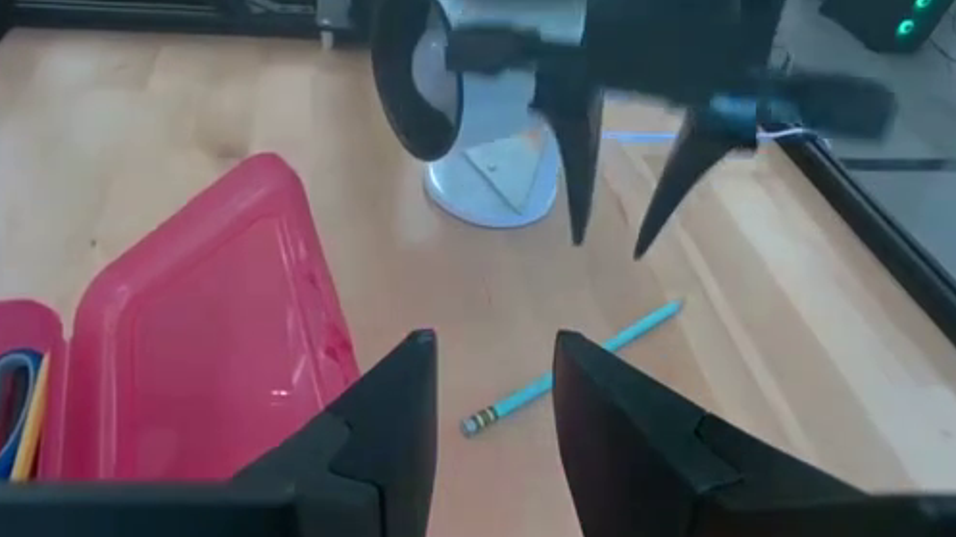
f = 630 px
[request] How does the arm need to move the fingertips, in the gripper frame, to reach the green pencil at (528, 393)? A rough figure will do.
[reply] Right: 4 cm, down: 13 cm, forward: 21 cm
